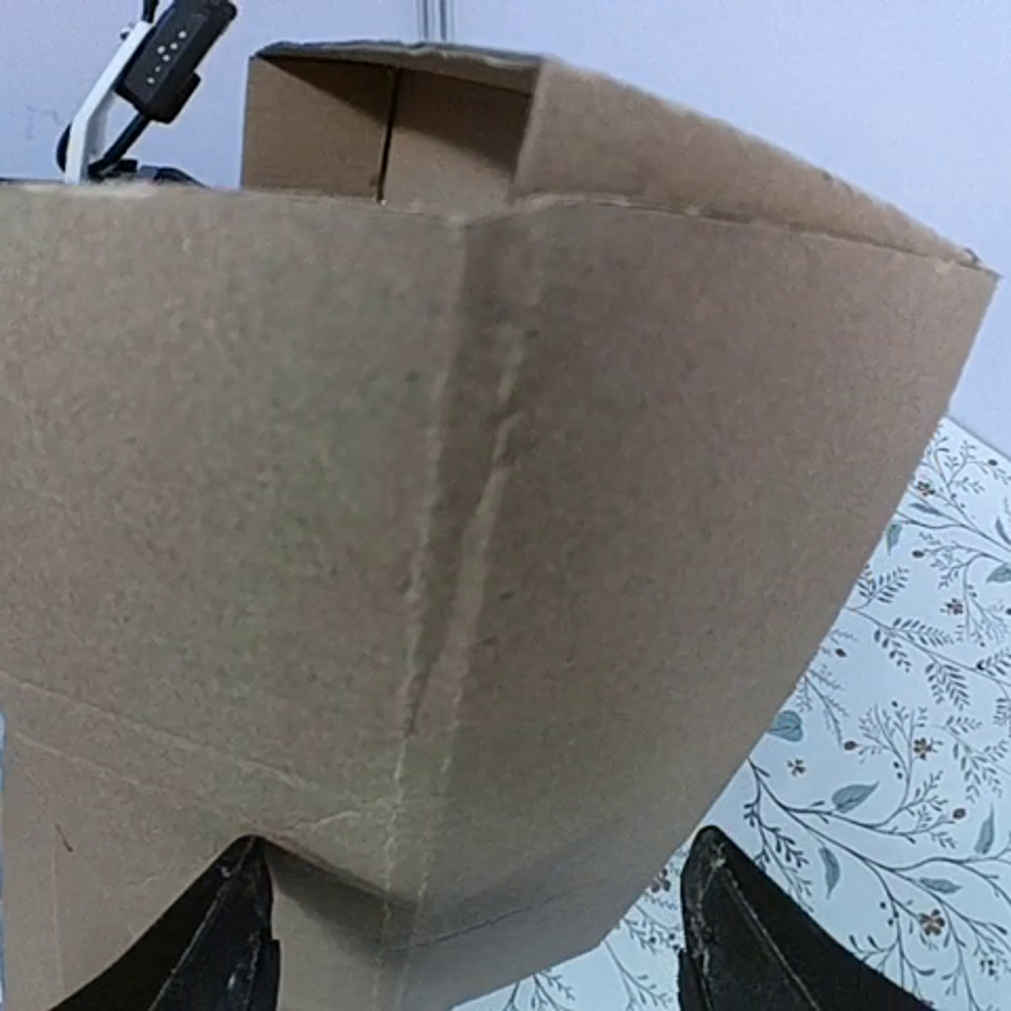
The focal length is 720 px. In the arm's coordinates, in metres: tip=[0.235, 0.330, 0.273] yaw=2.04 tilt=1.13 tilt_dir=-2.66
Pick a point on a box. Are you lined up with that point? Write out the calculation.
Box: at (409, 500)
Spot straight below the gripper: (490, 967)
Gap right in the picture ≈ -0.003 m
Gap up in the picture ≈ 0.018 m
Picture right, in the arm's axes = (cos(yaw), sin(yaw)) = (cos(2.04), sin(2.04)) = (-0.452, 0.892)
Picture up, in the arm's axes = (-sin(yaw), cos(yaw)) = (-0.892, -0.452)
Move = gap right * picture right + gap up * picture up = -0.003 * (-0.452, 0.892) + 0.018 * (-0.892, -0.452) = (-0.015, -0.011) m
New position = tip + move = (0.235, 0.330) + (-0.015, -0.011) = (0.220, 0.319) m
Distance to move = sqrt((-0.015)^2 + (-0.011)^2) = 0.019 m
Lined up (within 0.02 m)? 0.019 < 0.02, so yes
